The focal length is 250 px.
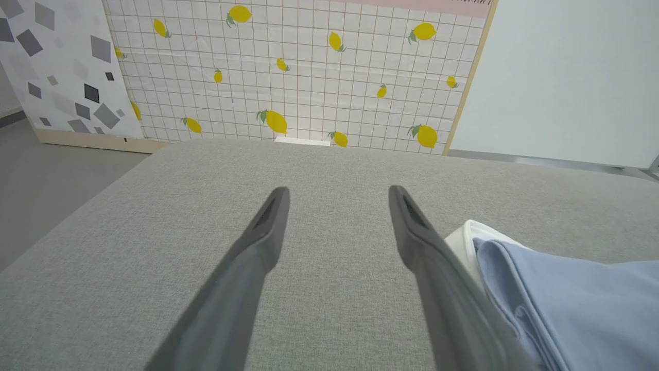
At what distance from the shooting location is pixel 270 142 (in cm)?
51.4

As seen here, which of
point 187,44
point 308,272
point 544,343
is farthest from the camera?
point 187,44

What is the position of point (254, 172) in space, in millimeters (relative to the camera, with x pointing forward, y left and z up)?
(390, 115, 6)

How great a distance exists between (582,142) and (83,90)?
7.386ft

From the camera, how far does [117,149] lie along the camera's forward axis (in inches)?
45.24

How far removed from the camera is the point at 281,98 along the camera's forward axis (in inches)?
37.71

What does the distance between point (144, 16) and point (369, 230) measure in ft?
3.448

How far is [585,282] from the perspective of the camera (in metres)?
0.220

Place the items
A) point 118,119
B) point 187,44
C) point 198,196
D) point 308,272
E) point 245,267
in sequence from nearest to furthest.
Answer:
point 245,267
point 308,272
point 198,196
point 187,44
point 118,119

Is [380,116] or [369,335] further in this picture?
[380,116]

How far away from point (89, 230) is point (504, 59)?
52.31 inches

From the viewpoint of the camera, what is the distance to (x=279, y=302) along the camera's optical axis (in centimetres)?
21.8

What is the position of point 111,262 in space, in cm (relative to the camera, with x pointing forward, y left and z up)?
(24.3, 21.7, -8.7)

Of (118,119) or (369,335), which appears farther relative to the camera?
(118,119)

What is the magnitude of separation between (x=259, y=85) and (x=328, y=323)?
898 millimetres

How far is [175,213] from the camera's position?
0.306m

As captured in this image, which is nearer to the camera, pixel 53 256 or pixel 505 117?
pixel 53 256

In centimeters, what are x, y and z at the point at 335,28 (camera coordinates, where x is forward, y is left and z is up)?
(82.0, -2.3, 48.7)

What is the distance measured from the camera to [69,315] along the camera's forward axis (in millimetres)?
196

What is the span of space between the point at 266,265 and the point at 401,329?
7.09 inches

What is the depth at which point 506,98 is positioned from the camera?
1067 mm

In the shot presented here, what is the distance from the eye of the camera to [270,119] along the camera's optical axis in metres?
1.009

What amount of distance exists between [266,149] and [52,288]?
0.326 m
